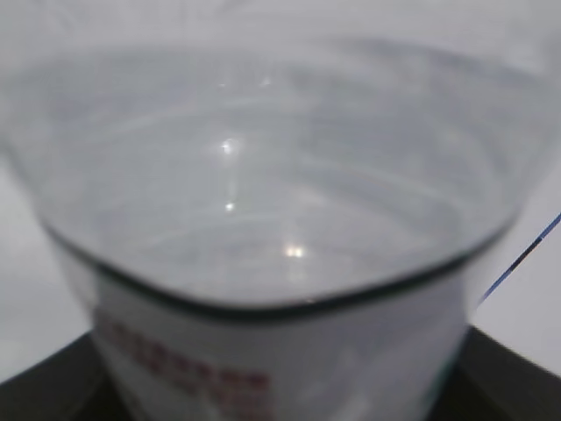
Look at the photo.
What's the range from the camera to pixel [241, 31]? Roughly is fine. Tell me briefly.
=> 34 cm, roughly.
Distance of pixel [10, 391] from the lens? Roughly is fine. Tell me briefly.
=> 6 cm or so.
is pixel [72, 174] more distant from the lens than pixel [478, 103]
Write 1 for yes and 0 for no.
=> 0
Which is farther from the spot the photo was taken from, pixel [378, 59] or pixel [436, 390]? Tell me briefly.
=> That would be pixel [378, 59].
Say the depth of pixel [83, 189]. Roughly is fine. Tell me briefly.
=> About 26 cm.
